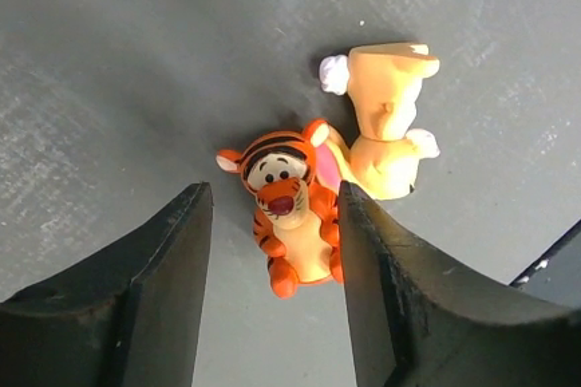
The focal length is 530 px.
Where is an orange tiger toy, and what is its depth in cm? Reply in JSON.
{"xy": [296, 228], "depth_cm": 15.4}
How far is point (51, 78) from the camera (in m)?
0.14
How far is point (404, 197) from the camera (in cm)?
18.9
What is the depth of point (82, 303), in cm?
6.8
